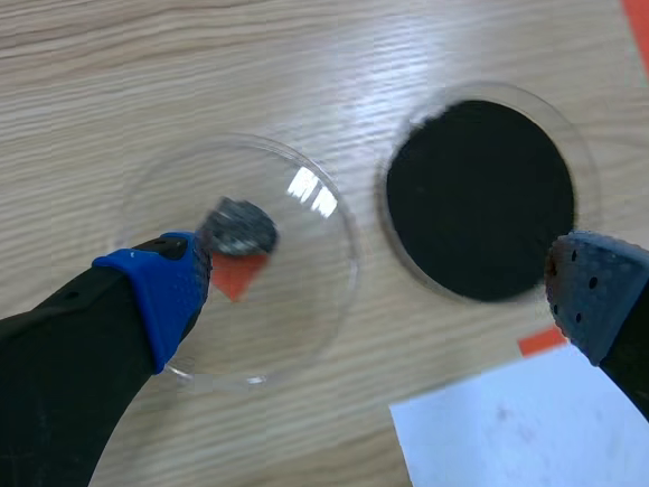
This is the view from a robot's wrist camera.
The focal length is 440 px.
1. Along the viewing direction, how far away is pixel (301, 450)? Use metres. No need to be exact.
0.16m
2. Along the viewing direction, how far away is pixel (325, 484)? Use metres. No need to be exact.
0.15m
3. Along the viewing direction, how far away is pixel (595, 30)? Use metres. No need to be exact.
0.19m
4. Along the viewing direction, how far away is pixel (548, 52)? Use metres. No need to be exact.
0.19m
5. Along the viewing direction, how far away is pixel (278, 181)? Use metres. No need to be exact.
0.17m
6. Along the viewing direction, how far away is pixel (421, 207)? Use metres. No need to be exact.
0.17m
